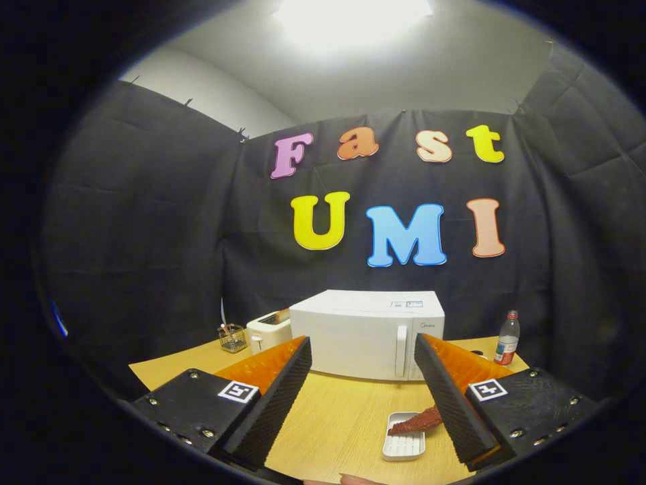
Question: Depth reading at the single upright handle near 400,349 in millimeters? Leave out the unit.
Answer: 434

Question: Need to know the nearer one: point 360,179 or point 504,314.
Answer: point 504,314

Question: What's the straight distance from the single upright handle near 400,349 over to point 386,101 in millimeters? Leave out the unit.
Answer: 2796

